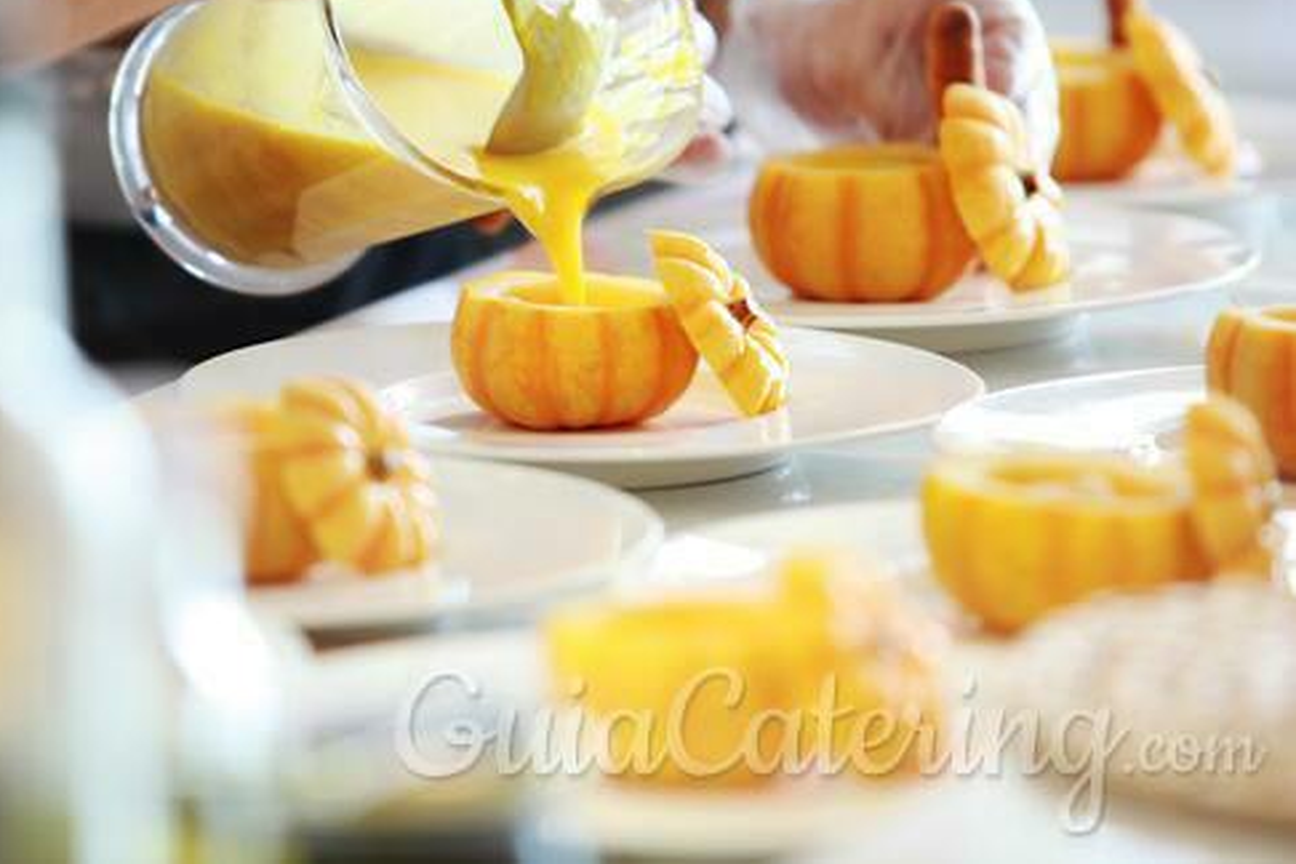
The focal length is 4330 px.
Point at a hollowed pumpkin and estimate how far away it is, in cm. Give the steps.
Pixel: (758, 678)
Opposite edges: (556, 689), (940, 673)
Size in pixels = sqrt((940 - 556)^2 + (689 - 673)^2) = 384 px
Physical size: about 9.7 cm
Depth = focal length * physical size / size in pixels = 4330 * 9.7 / 384 = 109.4 cm
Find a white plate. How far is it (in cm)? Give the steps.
Pixel: (622, 454)
Opposite edges: (182, 382), (982, 390)
Size in pixels = sqrt((982 - 182)^2 + (390 - 382)^2) = 800 px
Physical size: about 26.5 cm
Depth = focal length * physical size / size in pixels = 4330 * 26.5 / 800 = 143.4 cm
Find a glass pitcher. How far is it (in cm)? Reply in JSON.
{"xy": [396, 84], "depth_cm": 143.6}
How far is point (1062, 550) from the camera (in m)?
1.18
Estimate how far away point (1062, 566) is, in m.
1.18
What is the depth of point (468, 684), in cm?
112.9
